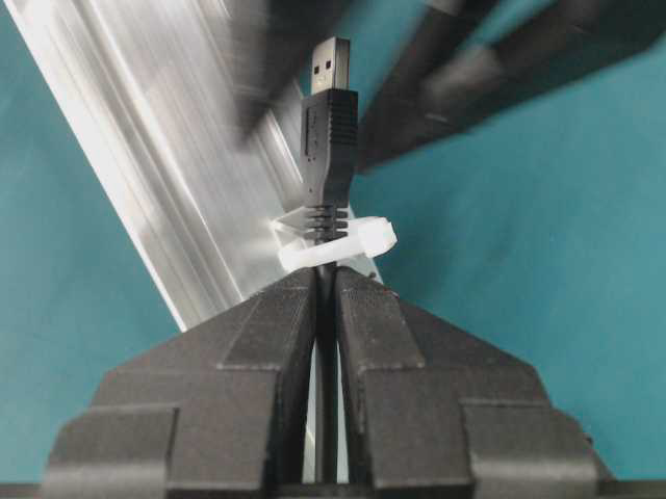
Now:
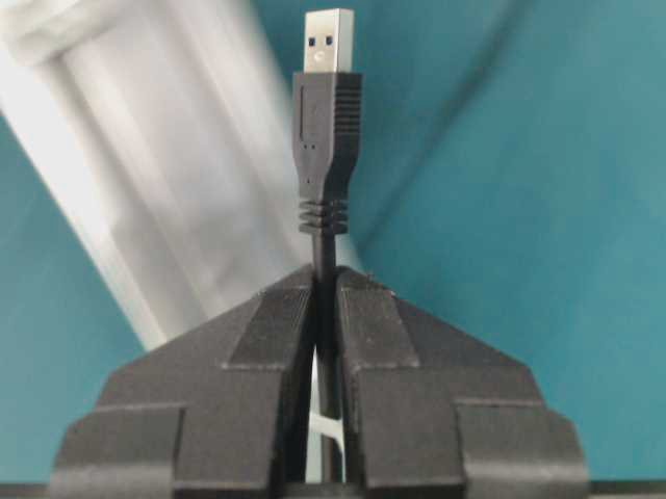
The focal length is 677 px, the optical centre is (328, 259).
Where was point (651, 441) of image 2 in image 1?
[654, 367]
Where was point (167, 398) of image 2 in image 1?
on the gripper
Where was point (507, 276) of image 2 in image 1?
[489, 191]
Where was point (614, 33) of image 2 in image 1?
out of view
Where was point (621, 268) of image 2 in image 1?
[607, 185]
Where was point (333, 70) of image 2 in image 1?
moved
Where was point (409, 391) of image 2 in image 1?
on the gripper
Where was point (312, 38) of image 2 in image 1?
moved
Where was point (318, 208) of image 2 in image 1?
moved
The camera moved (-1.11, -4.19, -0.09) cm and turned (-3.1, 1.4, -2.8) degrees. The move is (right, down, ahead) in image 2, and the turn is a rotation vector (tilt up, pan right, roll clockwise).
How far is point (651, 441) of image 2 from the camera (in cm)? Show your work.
Same point in image 1: (654, 367)
Lens distortion: small
With the camera's turn undone = (654, 367) rotated by (3.1, -1.4, 2.8) degrees = (627, 344)
Disparity in y = 344 - 441 = -97 px
Pixels from centre = 344 - 259 = 85 px
Depth = (focal length · move down - pixels from centre · move ahead) / disparity = (677 · (-4.19) - 85 · (-0.09)) / (-97) = (-2836.63 - (-7.65)) / (-97) = -2828.98 / (-97) = 29.2 cm
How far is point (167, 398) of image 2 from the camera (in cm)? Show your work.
Same point in image 1: it moves with the camera, so can't triangulate
Estimated depth ≈ 8.4 cm
